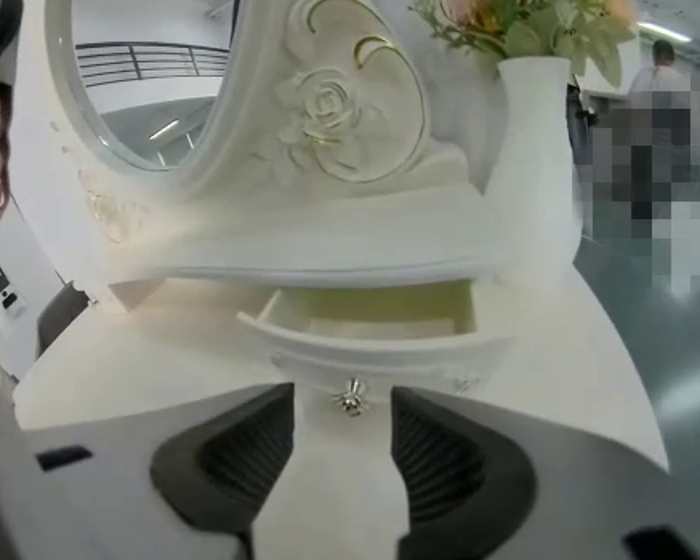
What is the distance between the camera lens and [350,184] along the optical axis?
0.788ft

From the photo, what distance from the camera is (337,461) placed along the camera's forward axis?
0.140m

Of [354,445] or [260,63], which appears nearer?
[354,445]

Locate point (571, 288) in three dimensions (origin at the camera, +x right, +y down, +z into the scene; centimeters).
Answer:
(21.9, 1.1, 19.2)

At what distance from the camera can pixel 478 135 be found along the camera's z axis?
19.8cm

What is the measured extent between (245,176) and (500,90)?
28.4 cm

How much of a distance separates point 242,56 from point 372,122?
5.54 inches

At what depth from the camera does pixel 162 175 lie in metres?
0.284

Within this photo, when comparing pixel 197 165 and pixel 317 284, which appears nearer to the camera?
pixel 317 284

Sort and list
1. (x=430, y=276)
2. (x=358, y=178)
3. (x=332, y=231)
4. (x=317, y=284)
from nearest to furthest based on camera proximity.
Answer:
1. (x=430, y=276)
2. (x=317, y=284)
3. (x=332, y=231)
4. (x=358, y=178)

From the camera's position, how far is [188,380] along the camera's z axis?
0.226 metres

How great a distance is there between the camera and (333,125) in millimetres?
191

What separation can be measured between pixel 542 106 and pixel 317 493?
0.321 meters

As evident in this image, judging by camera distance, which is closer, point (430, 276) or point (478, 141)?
point (430, 276)

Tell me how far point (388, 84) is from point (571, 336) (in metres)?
0.270

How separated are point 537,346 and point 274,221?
0.911 ft

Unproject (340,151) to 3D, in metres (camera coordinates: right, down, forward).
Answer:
(-0.009, -0.124, 0.216)

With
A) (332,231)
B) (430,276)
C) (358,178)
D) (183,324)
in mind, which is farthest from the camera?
(183,324)

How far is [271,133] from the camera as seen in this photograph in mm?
225

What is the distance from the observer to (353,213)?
0.708 ft

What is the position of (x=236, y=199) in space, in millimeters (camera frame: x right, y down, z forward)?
(-147, -104, 286)

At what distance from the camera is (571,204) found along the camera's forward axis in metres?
0.156

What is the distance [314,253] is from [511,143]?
194 millimetres
